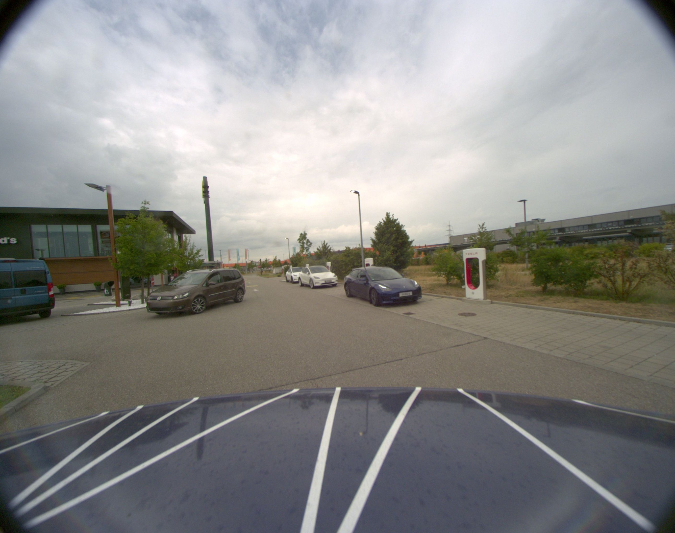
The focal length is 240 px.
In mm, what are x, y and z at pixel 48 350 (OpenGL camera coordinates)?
(-7009, -1950, -5720)

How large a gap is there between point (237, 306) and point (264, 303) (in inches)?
45.9

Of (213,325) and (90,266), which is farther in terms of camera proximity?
(90,266)

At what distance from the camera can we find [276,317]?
8.22 m

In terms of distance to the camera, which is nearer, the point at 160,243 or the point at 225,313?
the point at 225,313

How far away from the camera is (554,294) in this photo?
8.14 metres

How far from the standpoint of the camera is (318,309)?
930 cm

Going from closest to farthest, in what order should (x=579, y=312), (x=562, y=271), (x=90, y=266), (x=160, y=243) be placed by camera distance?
1. (x=579, y=312)
2. (x=562, y=271)
3. (x=160, y=243)
4. (x=90, y=266)

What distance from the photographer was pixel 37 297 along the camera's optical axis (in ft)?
31.5

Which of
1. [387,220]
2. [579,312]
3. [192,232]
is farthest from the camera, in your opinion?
[192,232]

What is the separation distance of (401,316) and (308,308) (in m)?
3.85

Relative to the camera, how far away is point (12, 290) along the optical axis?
906 cm

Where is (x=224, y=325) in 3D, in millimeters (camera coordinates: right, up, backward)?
(-3525, -1741, -7334)

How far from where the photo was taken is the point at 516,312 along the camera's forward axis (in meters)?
6.78

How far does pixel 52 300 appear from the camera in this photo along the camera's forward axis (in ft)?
32.6

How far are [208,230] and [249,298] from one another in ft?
129

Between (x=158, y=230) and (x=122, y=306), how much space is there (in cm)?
464

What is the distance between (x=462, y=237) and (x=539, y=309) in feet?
265

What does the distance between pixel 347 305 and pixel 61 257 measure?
3569cm

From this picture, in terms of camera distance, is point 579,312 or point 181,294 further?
point 181,294

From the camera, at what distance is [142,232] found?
11.6m

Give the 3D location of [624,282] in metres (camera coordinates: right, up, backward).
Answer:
(7.72, -0.35, -6.41)

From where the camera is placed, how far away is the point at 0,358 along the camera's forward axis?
17.5 ft
